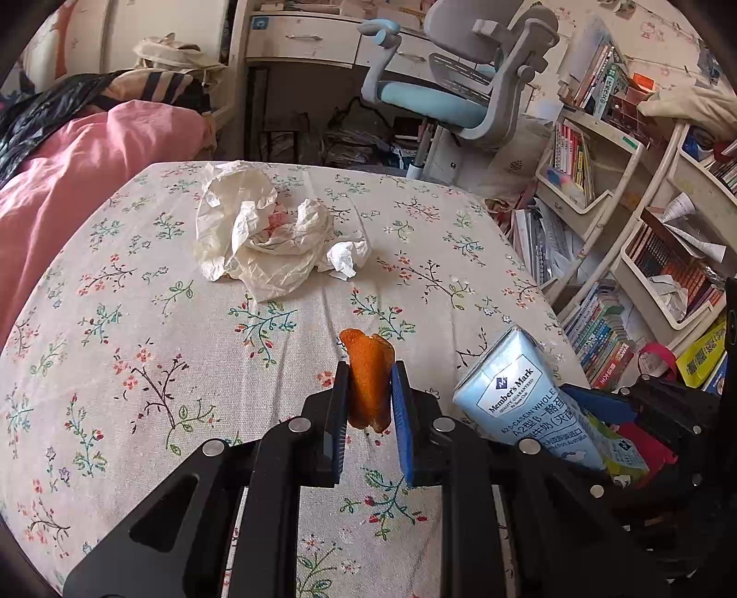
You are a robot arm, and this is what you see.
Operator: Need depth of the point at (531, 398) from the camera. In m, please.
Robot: 0.094 m
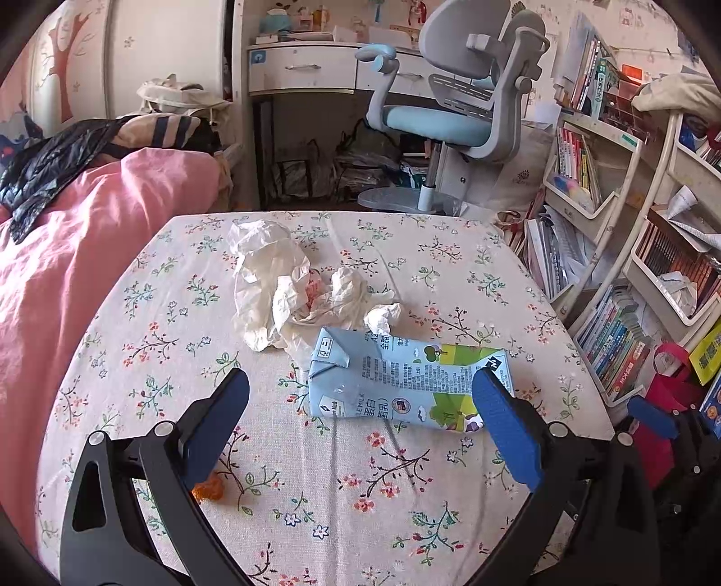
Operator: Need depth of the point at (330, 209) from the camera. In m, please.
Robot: 1.326 m
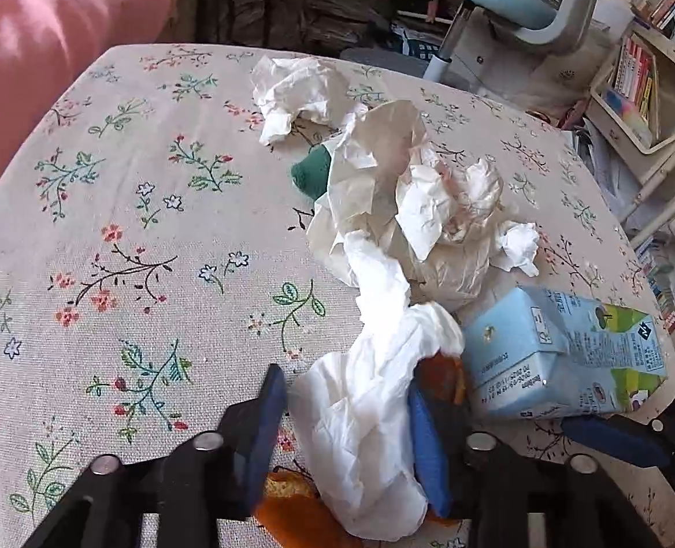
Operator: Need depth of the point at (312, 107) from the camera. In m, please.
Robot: 0.196 m
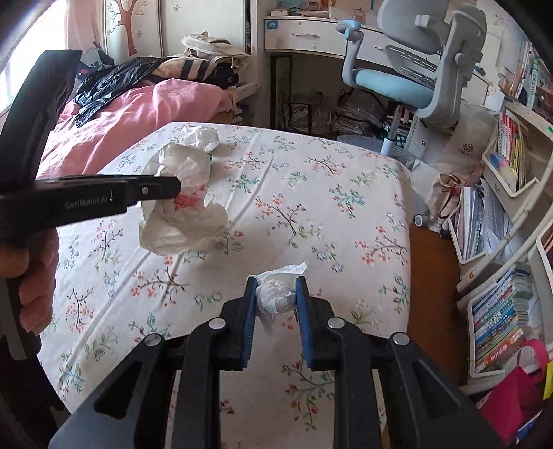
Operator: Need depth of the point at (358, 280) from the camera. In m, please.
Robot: 0.167 m
